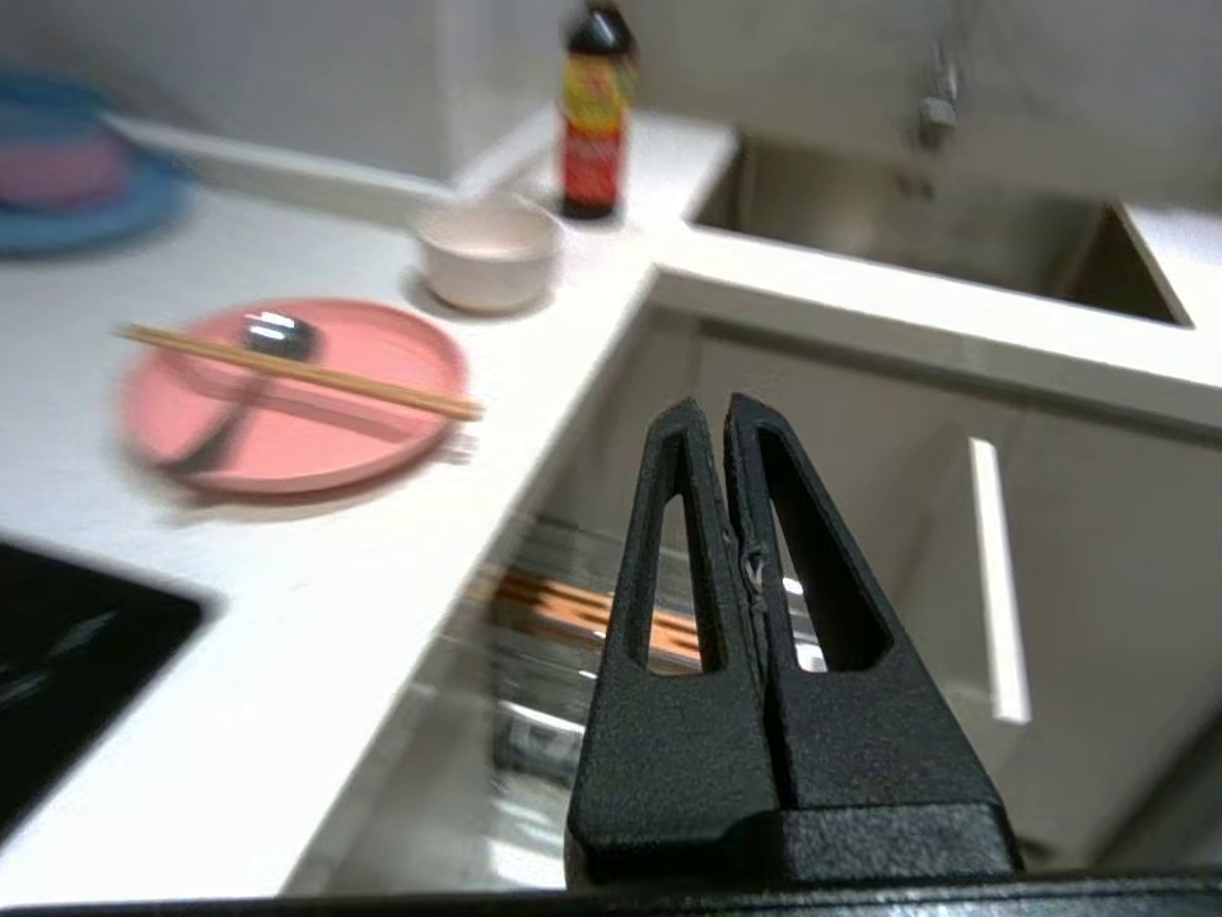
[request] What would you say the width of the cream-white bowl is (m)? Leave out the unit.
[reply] 0.10
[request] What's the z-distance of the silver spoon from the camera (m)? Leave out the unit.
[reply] 0.55
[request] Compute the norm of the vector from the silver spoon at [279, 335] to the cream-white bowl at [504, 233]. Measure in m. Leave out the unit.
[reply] 0.21
